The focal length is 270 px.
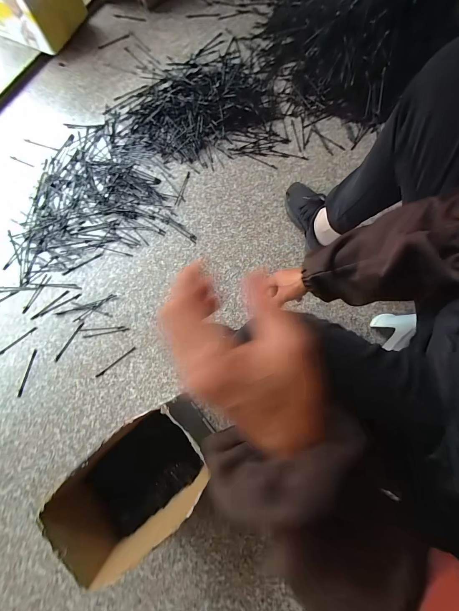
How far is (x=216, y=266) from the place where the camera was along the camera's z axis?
716 millimetres

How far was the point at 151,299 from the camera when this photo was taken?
699 mm

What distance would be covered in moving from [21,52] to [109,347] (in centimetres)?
100.6

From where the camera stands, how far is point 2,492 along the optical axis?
1.934 feet

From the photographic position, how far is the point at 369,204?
0.496m

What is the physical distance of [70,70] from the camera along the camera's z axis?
842 millimetres

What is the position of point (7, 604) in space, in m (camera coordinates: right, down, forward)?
(-0.452, 0.608, 0.540)

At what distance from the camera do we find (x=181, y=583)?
1.831ft

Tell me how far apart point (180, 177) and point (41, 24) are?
0.619m

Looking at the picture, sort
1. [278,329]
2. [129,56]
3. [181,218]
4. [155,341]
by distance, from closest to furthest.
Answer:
[278,329], [155,341], [181,218], [129,56]

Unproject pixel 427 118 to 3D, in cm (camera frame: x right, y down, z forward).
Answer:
(23.5, -22.1, 31.4)

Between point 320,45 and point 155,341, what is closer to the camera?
point 155,341

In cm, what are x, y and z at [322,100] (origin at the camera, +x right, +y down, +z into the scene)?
(28.4, -62.9, 81.3)

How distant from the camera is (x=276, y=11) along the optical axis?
88.5cm

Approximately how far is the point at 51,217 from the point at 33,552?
79.1 cm

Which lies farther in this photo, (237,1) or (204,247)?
(237,1)

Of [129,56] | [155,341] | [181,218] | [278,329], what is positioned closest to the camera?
[278,329]

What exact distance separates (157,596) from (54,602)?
0.213m

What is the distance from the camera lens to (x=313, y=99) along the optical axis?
0.813 m

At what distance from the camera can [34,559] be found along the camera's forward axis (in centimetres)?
55.9

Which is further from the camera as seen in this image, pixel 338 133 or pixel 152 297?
pixel 338 133

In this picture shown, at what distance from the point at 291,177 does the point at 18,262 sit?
79.0 cm

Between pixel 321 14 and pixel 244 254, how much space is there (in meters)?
0.746
